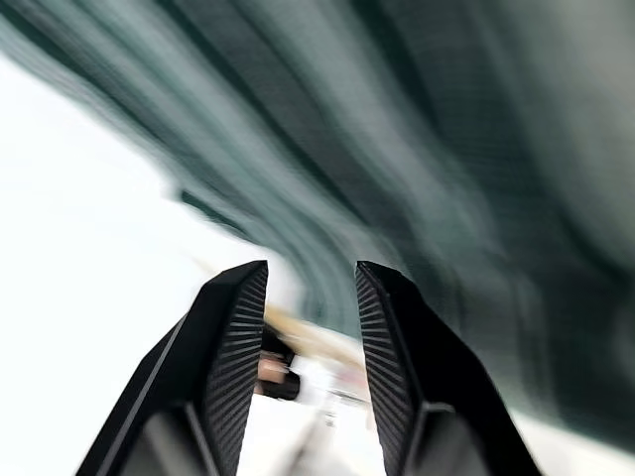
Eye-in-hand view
From where this photo was taken, how far away is the surface at 88,42? No need to be exact. Use a full sentence.
=> The distance between the lens and the surface at 88,42 is 5in.
How far off is the surface at 147,358 from the surface at 88,42? No need to be exact. Use a full sentence.
=> The distance from the surface at 88,42 to the surface at 147,358 is 5in.
How distant is the surface at 243,374 from the surface at 591,227? No need to be exact. Use a full sentence.
=> Taking depth into account, the surface at 591,227 and the surface at 243,374 are 3in apart.
For the log: distance between the surface at 398,335 and the surface at 185,318? No need to be exact. Use a full sentence.
=> In the real scene, the surface at 398,335 and the surface at 185,318 are separated by 2in, point to point.
The surface at 243,374 — depth? No need to be exact. Use a full sentence.
=> The surface at 243,374 has a depth from the camera of 3in.
